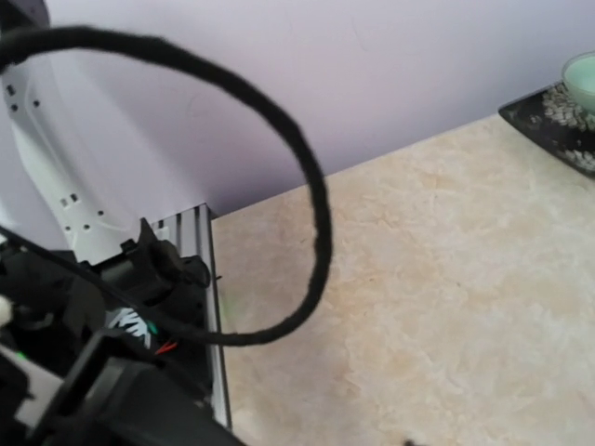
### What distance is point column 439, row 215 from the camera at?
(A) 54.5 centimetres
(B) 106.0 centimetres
A

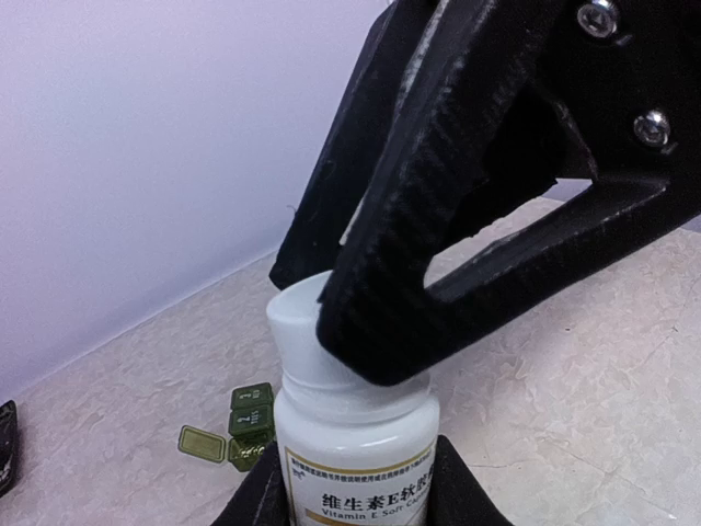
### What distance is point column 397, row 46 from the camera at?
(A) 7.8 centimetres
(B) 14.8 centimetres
A

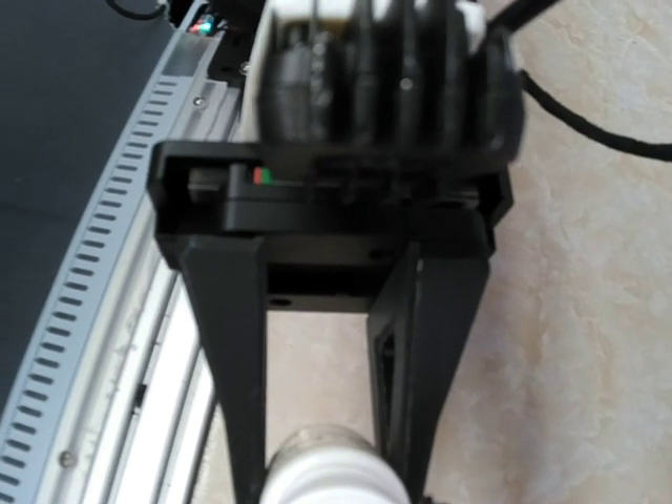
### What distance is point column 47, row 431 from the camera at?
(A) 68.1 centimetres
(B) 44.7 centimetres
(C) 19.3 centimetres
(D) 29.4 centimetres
D

